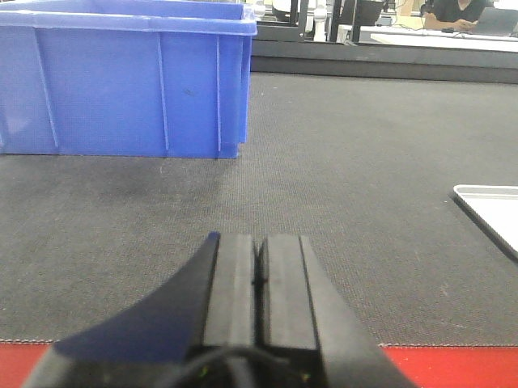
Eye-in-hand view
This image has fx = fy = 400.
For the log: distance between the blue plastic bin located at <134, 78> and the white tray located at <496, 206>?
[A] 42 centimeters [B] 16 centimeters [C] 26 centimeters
[A] 42 centimeters
